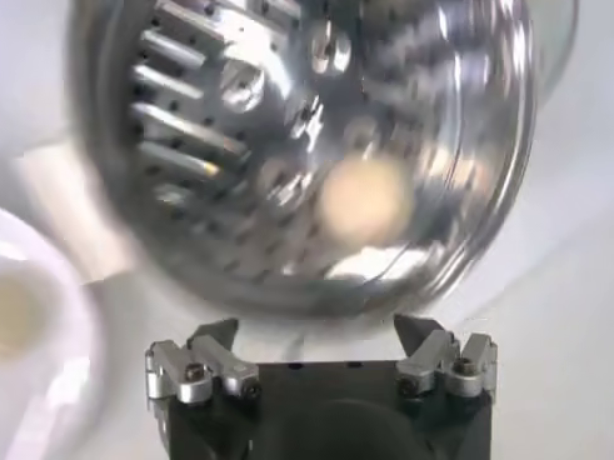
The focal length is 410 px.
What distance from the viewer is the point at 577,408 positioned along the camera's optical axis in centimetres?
64.8

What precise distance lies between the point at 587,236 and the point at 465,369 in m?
0.594

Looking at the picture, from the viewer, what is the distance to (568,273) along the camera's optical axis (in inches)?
24.28

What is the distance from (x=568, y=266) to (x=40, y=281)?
2.252 feet

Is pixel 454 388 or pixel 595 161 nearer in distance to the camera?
pixel 454 388

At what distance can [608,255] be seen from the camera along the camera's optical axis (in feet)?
2.082

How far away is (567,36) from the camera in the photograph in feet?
1.828

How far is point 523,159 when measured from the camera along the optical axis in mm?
286

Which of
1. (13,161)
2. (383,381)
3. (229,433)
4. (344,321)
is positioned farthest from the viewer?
(13,161)

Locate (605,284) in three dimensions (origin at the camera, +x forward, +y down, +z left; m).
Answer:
(0.638, 0.085, -0.469)

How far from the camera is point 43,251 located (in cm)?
37.8

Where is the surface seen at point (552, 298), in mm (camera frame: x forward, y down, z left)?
(611, 102, -368)

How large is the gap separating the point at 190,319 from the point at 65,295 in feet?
0.408

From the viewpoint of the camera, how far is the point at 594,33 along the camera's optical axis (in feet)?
1.878

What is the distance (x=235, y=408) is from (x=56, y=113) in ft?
1.204

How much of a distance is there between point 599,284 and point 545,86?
0.318 m

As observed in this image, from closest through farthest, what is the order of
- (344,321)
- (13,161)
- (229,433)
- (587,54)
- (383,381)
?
(229,433) → (383,381) → (344,321) → (13,161) → (587,54)

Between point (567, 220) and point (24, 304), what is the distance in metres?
0.694

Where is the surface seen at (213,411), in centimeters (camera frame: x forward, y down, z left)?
(13.8, 6.2, 3.2)

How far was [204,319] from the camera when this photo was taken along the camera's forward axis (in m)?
0.456

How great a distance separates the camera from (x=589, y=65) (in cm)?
57.8

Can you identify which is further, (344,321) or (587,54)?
(587,54)
